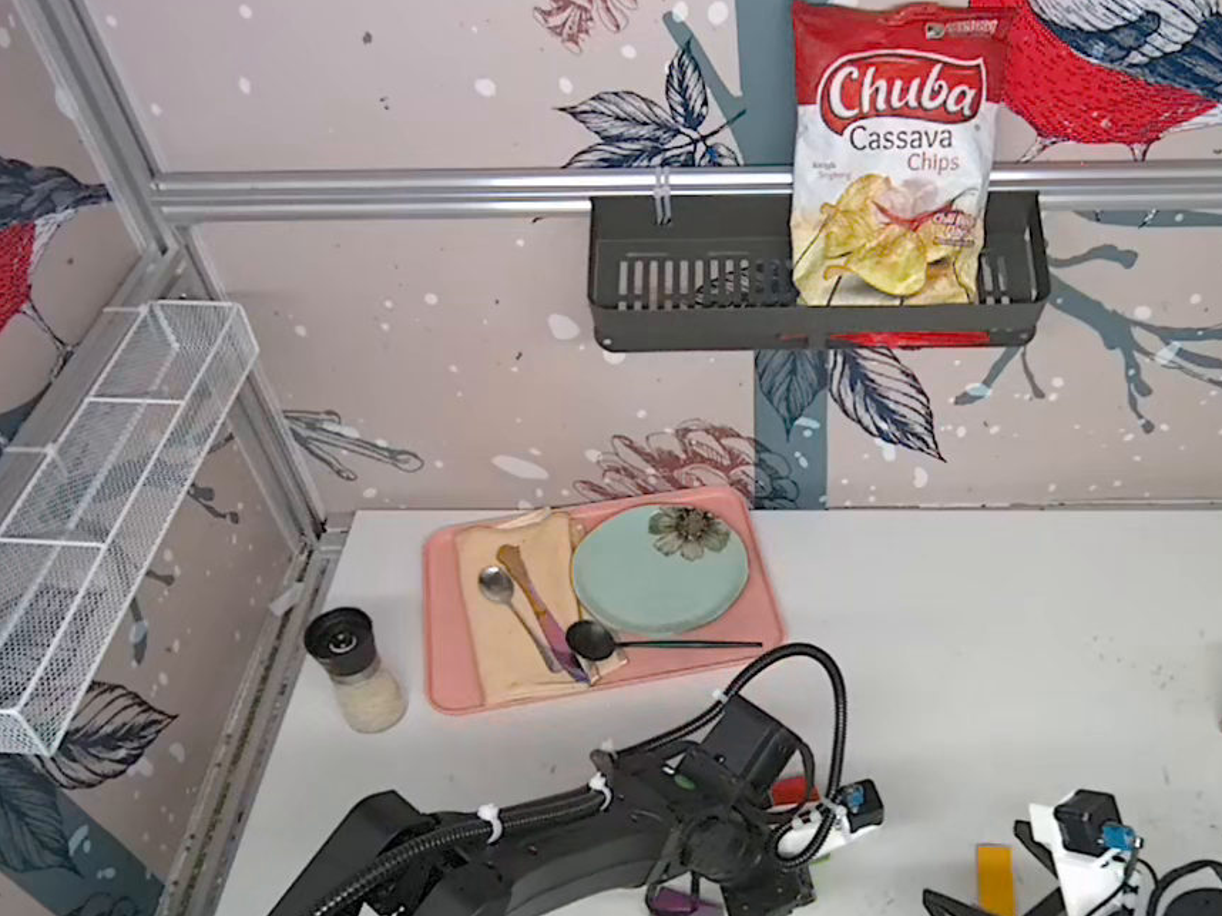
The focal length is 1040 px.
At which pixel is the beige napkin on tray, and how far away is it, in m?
(512, 671), 1.078 m
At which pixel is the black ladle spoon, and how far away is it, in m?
(587, 641), 1.088 m
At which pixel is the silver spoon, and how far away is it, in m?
(497, 580), 1.145 m
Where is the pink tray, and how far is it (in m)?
(560, 593), 1.138 m
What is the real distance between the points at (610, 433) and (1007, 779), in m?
0.579
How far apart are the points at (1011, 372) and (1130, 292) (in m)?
0.146
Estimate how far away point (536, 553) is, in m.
1.189
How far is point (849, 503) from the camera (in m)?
1.266
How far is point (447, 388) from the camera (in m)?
1.140
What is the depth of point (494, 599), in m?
1.134
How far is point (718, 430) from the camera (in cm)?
119.1
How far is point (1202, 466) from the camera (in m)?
1.232
